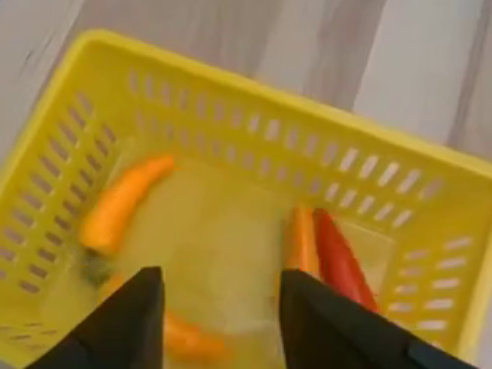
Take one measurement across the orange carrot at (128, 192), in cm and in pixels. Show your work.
True size: about 4.6 cm
Edges: (91, 248), (152, 158)
Size in the image = sqrt((152 - 91)^2 + (248 - 158)^2) = 109 px
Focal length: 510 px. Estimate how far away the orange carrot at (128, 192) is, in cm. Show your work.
Distance = focal length * true size / size in the image = 510 * 4.6 / 109 = 21.5 cm
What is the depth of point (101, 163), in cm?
21.4
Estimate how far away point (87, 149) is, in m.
0.202
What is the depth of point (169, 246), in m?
0.212
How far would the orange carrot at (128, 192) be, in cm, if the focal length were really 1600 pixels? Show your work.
Distance = focal length * true size / size in the image = 1600 * 4.6 / 109 = 67.5 cm
